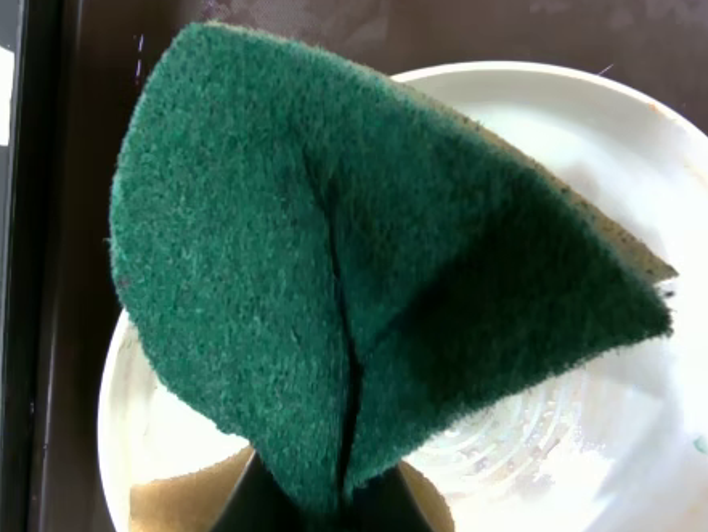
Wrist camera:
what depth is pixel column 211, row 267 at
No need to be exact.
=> approximately 3 inches
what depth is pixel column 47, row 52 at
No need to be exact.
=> approximately 4 inches
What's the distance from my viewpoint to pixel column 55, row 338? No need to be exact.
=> approximately 5 inches
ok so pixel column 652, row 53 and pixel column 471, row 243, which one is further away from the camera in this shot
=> pixel column 652, row 53
